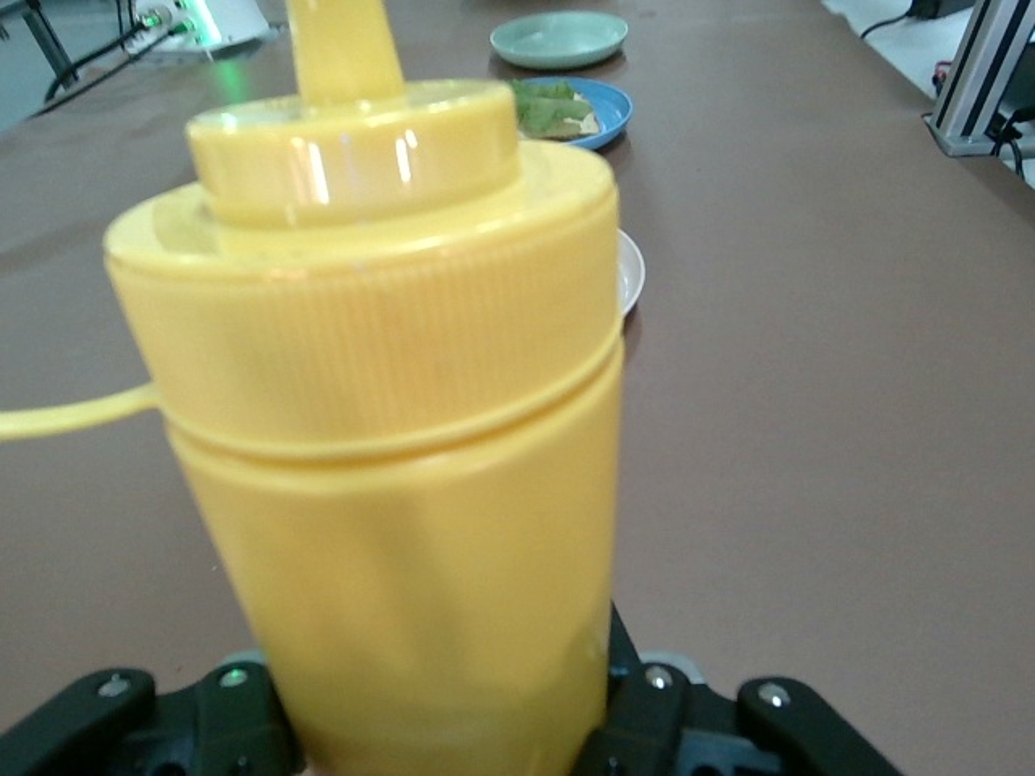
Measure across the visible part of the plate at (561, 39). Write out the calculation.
Real span ≈ 19.2 cm
Opposite edges: (490, 40), (623, 40)
Span in the image = 623 − 490 = 133 px
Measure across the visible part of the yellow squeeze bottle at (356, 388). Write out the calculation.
Real span ≈ 5.3 cm
Opposite edges: (156, 388), (618, 388)
Span in the image = 618 − 156 = 462 px
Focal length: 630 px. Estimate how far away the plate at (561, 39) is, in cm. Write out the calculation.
Depth = focal length × real span ÷ span in the image = 630 × 19.2 ÷ 133 = 90.9 cm
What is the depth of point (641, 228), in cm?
55.5
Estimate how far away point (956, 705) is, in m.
0.264
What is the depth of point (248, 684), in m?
0.110
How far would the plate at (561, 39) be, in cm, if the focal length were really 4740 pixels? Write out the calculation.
Depth = focal length × real span ÷ span in the image = 4740 × 19.2 ÷ 133 = 684.3 cm
